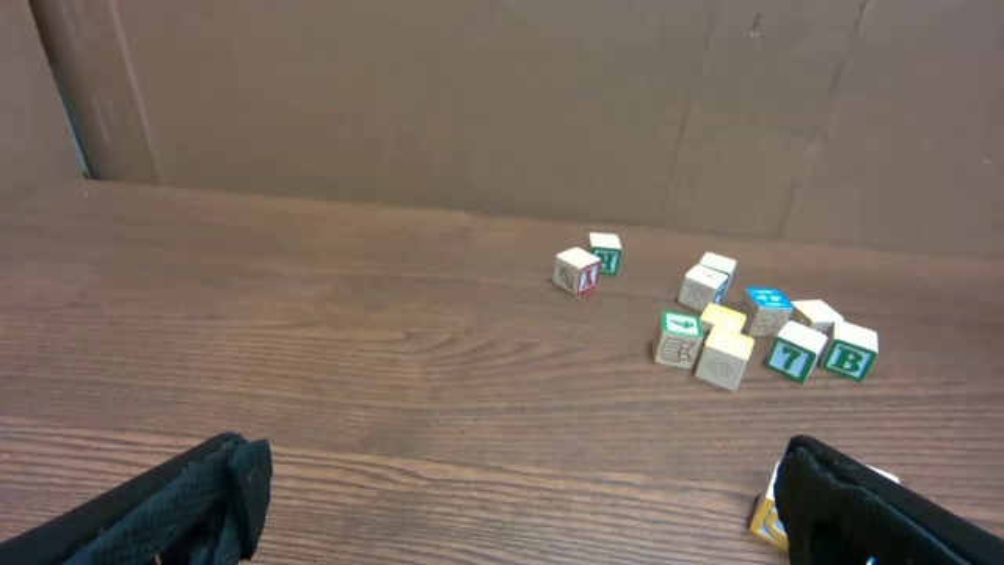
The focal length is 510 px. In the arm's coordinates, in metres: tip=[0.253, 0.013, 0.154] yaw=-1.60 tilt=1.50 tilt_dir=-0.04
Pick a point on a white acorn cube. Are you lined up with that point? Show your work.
White acorn cube: at (576, 264)
Spot straight below the gripper: below the picture
Gap right in the picture ≈ 0.078 m
Gap up in the picture ≈ 0.341 m
Picture right, in the arm's axes = (cos(yaw), sin(yaw)) = (cos(-1.60), sin(-1.60)) = (-0.029, -1.000)
Picture up, in the arm's axes = (-sin(yaw), cos(yaw)) = (1.000, -0.029)
Move = gap right × picture right + gap up × picture up = 0.078 × (-0.029, -1.000) + 0.341 × (1.000, -0.029) = (0.339, -0.088) m
New position = tip + move = (0.253, 0.013) + (0.339, -0.088) = (0.592, -0.075) m
Distance to move = √(0.339² + (-0.088)²) = 0.350 m
Lined up (within 0.02 m)? 0.350 ≥ 0.02, so no
